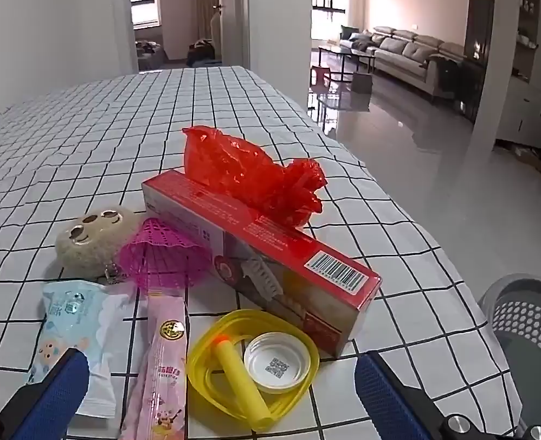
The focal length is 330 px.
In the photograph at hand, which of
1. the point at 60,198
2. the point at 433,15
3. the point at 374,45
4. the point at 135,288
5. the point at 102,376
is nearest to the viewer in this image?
the point at 102,376

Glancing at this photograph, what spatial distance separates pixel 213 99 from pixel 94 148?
0.295 metres

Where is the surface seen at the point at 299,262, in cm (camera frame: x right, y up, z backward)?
(1.8, -2.6, -20.4)

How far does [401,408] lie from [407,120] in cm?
353.4

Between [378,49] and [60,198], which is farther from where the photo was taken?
[378,49]

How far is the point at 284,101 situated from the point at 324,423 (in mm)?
629

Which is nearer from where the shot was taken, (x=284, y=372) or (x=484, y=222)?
(x=284, y=372)

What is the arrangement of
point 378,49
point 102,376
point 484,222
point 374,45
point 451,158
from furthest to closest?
point 374,45 > point 378,49 > point 451,158 > point 484,222 > point 102,376

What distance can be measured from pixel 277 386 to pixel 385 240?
0.190 m

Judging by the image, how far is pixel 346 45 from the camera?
18.200 feet

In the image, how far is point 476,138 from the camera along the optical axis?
9.948 feet

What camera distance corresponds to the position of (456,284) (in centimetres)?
26.5

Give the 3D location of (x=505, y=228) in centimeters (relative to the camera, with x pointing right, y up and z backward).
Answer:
(150.0, -0.2, -172.5)

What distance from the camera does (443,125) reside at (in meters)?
3.190

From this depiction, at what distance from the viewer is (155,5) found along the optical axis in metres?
4.692

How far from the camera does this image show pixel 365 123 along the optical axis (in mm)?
2877

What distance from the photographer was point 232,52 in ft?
8.169

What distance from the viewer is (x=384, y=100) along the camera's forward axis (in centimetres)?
367.1

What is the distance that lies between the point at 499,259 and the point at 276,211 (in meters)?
1.777

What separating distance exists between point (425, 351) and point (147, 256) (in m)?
0.225

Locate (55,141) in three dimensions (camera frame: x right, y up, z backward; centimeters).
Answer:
(-38.1, 15.4, -50.0)

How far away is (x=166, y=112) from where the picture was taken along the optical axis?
602 millimetres

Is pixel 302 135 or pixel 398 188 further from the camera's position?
pixel 398 188
